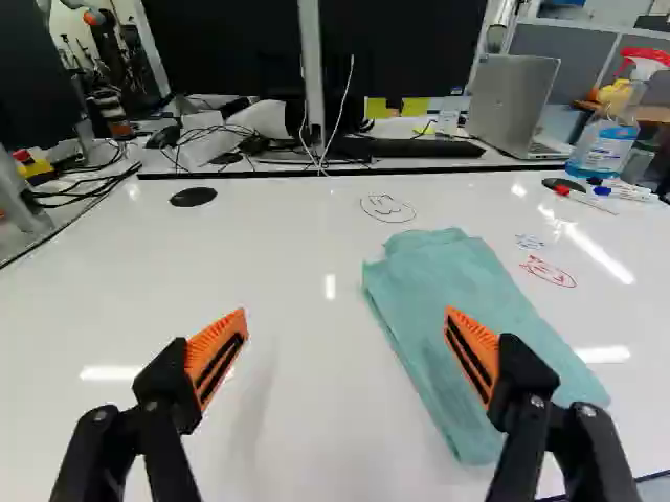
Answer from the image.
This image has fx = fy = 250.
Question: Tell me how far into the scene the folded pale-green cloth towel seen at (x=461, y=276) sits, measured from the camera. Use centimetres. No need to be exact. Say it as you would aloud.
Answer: thirty-two centimetres

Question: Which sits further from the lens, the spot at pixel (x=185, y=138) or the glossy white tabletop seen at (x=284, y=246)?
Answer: the spot at pixel (x=185, y=138)

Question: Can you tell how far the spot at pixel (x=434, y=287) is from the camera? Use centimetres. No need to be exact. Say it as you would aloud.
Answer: thirty centimetres

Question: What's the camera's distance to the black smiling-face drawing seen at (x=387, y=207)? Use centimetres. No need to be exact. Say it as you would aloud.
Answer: fifty centimetres

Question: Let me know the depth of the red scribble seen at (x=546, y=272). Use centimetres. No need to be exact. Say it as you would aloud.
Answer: thirty-five centimetres

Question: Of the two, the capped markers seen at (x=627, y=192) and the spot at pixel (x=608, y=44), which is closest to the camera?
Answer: the capped markers seen at (x=627, y=192)

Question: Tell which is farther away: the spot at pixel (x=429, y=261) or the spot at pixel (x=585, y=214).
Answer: the spot at pixel (x=585, y=214)

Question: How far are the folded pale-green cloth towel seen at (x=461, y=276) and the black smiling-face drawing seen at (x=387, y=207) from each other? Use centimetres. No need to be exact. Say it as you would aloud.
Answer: twenty-three centimetres

